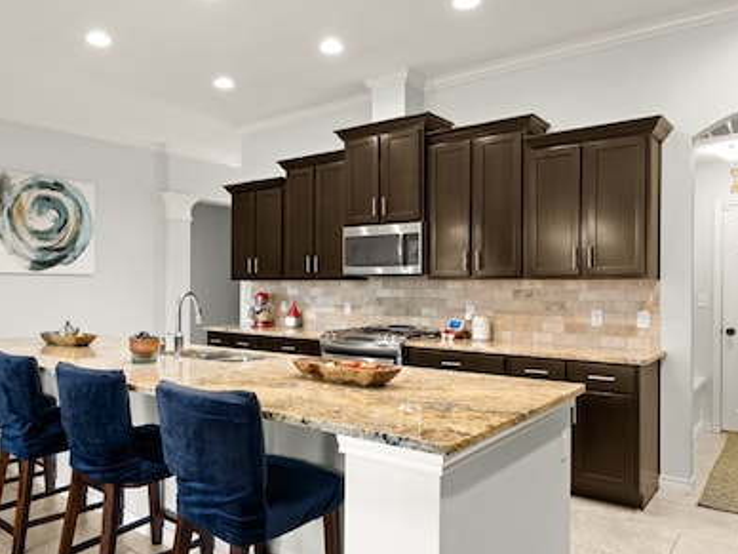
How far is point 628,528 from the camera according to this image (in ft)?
11.3

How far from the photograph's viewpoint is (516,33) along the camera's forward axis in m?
4.38

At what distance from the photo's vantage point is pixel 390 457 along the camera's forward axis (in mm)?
1643

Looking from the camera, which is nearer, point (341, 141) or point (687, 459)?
point (687, 459)

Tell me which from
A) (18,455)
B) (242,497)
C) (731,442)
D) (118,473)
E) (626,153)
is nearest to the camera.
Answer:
(242,497)

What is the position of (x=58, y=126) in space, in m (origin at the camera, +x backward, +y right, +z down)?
(-6.36, -3.27, -1.58)

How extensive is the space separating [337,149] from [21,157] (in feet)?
10.5

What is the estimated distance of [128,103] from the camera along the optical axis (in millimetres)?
5755

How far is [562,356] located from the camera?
3.86 metres

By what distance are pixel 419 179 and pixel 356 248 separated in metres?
0.74

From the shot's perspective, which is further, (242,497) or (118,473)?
(118,473)

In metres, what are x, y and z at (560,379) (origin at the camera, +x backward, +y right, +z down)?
(-3.86, 1.13, 0.62)

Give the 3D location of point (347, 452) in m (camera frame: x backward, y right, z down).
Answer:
(-1.71, -0.06, 0.49)

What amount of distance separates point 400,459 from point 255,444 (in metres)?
0.44

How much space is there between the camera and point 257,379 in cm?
248

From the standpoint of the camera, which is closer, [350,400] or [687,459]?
[350,400]

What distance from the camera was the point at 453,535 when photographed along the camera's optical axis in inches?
65.7

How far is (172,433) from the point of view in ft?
6.24

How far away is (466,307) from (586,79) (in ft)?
5.87

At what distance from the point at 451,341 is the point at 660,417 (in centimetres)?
140

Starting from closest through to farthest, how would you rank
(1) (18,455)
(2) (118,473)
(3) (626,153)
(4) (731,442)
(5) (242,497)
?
(5) (242,497)
(2) (118,473)
(1) (18,455)
(3) (626,153)
(4) (731,442)

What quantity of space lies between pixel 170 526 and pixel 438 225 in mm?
2777

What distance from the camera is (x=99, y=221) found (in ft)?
22.1
